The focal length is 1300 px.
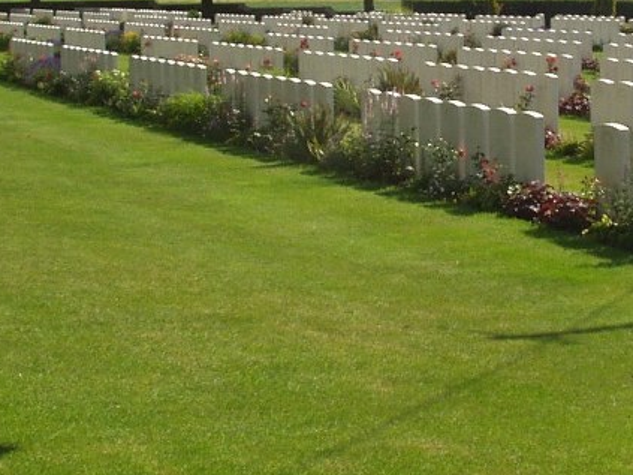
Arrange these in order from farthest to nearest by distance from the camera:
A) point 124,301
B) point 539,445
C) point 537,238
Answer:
1. point 537,238
2. point 124,301
3. point 539,445

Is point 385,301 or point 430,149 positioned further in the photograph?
point 430,149

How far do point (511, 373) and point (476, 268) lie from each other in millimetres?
2263

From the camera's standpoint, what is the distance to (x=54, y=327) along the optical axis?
671 cm

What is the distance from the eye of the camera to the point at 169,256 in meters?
8.48

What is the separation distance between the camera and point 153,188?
11.6m

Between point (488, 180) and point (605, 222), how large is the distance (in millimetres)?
1643

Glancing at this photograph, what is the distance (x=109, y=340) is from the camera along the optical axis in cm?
645

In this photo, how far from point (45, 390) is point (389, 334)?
1.72m

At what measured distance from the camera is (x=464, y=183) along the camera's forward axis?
1045 centimetres

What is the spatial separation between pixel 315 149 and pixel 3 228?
152 inches

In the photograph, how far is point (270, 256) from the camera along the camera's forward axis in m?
8.50

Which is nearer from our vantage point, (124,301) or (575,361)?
(575,361)

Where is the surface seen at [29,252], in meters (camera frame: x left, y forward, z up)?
(1.82, 8.56, -0.08)

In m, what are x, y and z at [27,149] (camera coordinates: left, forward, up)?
(3.08, 14.32, 0.97)

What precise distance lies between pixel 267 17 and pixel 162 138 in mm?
24068

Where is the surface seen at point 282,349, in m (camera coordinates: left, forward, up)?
(0.16, 6.26, -0.52)

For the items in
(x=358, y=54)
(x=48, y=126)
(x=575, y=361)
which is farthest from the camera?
(x=358, y=54)

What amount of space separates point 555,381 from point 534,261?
2.57 metres

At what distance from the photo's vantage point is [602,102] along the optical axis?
41.8ft

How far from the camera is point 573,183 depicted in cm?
1136

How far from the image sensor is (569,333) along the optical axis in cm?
649

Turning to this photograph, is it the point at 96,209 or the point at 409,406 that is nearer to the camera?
the point at 409,406
